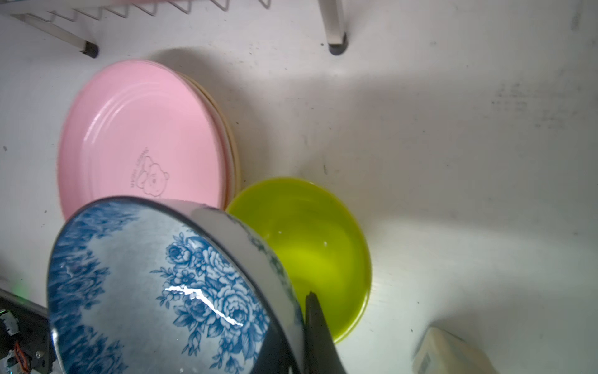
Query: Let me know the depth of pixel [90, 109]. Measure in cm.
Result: 21.2 cm.
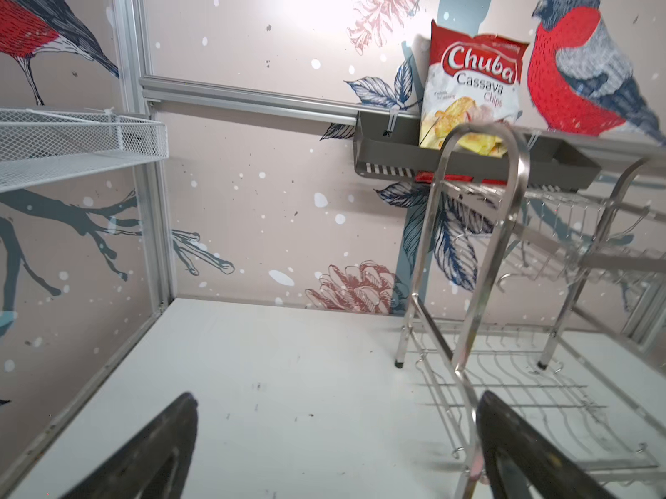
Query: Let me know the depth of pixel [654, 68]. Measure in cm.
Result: 53.8 cm.
